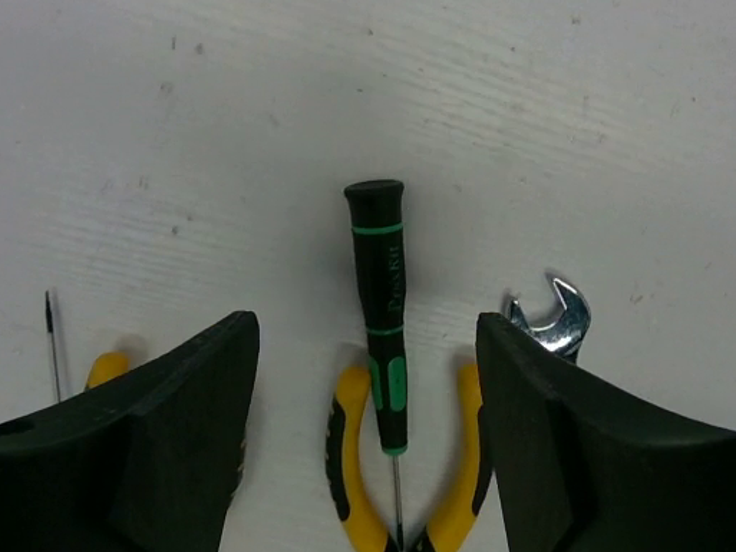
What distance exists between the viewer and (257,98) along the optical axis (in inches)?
6.61

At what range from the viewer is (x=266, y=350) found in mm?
191

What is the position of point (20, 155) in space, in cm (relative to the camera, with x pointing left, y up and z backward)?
(10.6, 3.7, -17.3)

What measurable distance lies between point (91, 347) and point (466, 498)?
0.456 ft

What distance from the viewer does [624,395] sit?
0.292 feet

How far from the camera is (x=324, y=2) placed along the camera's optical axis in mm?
160

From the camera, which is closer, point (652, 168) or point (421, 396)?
point (652, 168)

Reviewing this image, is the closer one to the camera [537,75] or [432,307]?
[537,75]

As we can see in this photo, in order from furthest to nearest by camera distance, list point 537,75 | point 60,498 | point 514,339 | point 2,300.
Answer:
point 2,300, point 537,75, point 514,339, point 60,498

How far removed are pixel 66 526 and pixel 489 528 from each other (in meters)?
0.179

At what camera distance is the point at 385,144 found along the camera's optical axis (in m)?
0.172

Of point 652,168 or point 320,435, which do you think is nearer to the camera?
point 652,168

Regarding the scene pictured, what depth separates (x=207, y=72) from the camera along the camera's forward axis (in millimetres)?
166

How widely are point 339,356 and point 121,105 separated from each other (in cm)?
10.4

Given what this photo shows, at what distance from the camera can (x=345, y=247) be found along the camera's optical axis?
7.11 inches

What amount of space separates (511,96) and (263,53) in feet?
0.247

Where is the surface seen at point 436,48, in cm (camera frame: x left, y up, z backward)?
(-2.0, 6.8, -16.4)

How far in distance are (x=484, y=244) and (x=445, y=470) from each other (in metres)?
0.085

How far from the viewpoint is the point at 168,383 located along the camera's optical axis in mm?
96

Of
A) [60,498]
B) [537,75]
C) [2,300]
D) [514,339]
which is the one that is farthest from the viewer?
[2,300]

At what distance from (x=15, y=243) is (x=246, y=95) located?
0.290 ft

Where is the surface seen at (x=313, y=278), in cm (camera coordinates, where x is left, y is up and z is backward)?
(1.8, -0.1, -18.4)

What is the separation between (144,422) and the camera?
0.273ft
